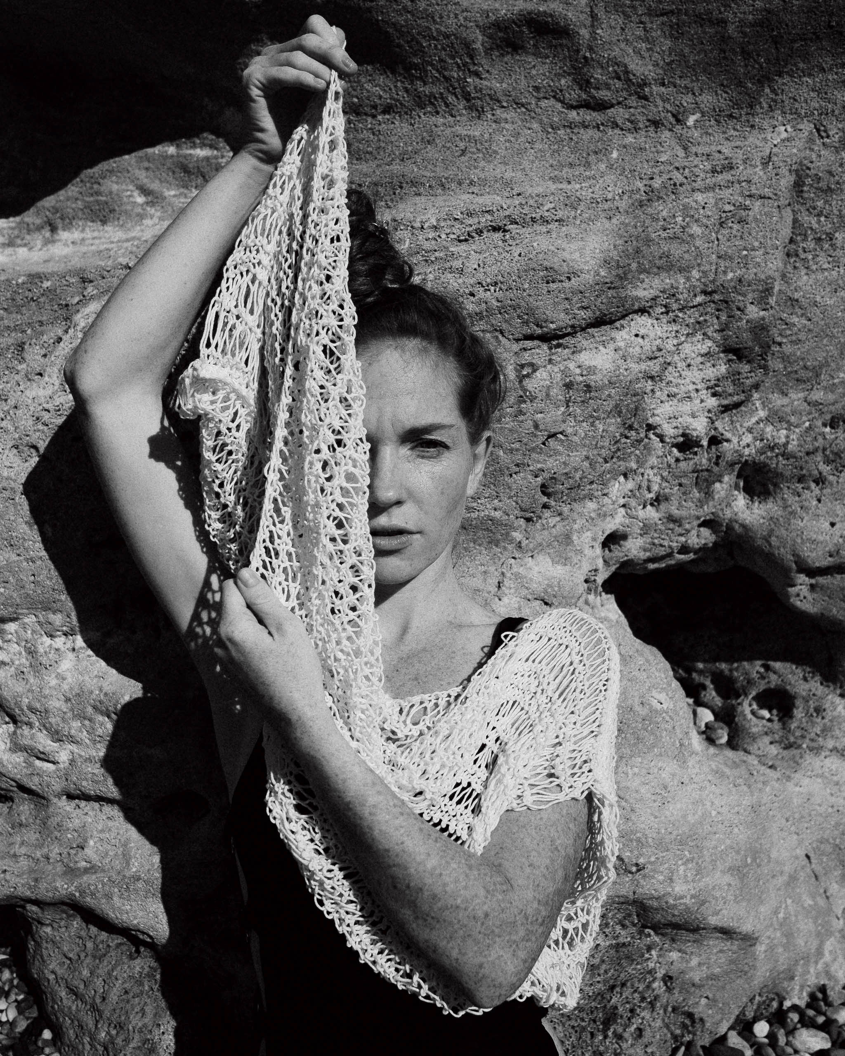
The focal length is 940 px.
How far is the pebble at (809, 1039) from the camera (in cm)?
127.0
